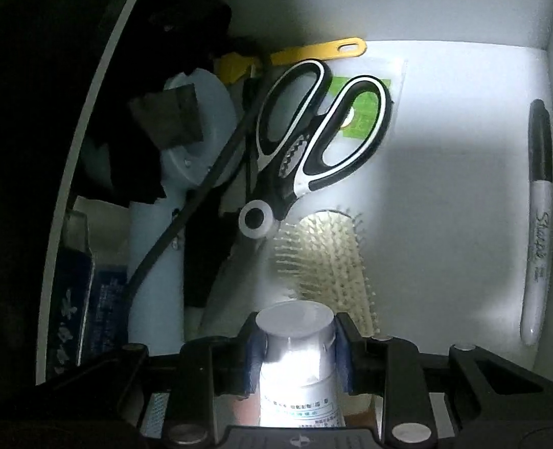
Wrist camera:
(1) Find out if the surface at <390, 159> is farther than 110 millimeters from the camera
Solution: Yes
(2) Find out if the surface at <386, 247> is farther than 400 millimeters from the camera
Solution: No
(3) Find out if the surface at <251, 39> is farther than 470 millimeters from the camera
Solution: No
